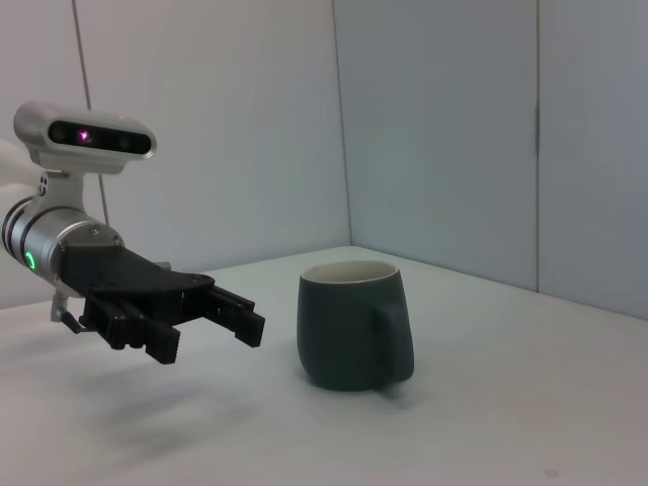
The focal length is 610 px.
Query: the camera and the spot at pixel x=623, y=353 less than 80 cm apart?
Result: yes
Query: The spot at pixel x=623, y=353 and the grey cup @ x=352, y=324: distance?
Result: Around 24.1 cm.
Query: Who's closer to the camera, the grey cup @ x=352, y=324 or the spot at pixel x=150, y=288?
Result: The spot at pixel x=150, y=288, I think.
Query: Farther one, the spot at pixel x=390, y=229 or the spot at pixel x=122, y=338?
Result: The spot at pixel x=390, y=229 lies farther out.
